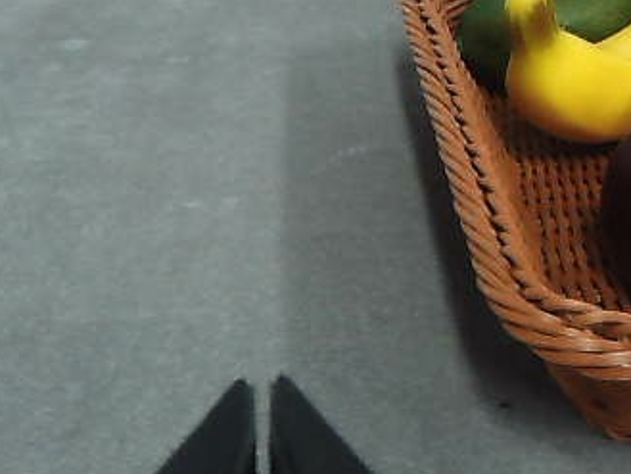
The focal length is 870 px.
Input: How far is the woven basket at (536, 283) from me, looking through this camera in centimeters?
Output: 22.4 cm.
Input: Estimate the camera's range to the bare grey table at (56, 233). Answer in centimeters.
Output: 36.4 cm.
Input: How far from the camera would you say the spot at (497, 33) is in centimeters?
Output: 39.2 cm.
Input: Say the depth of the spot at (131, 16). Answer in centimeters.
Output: 56.8 cm.
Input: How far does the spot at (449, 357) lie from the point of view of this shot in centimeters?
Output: 29.5 cm.
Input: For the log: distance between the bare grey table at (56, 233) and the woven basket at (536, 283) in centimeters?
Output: 21.7 cm.
